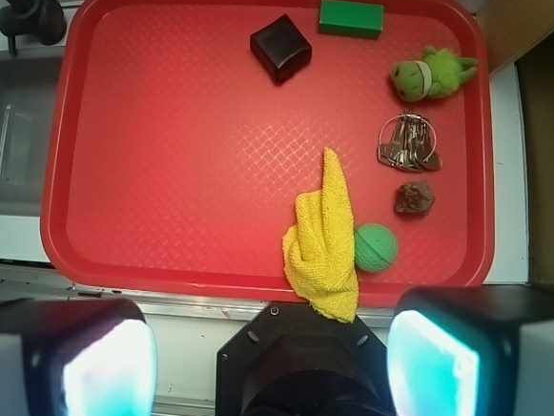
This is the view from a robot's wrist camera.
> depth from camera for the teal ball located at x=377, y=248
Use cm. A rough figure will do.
28 cm from the camera.
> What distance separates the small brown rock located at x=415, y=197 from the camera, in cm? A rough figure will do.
Depth: 30 cm.
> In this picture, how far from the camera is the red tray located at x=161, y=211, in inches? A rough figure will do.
12 in from the camera.
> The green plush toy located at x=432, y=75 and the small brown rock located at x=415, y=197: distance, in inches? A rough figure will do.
Just about 5 in.
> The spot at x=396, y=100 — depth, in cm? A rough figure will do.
It's roughly 33 cm from the lens.
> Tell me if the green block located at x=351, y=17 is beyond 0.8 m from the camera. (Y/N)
N
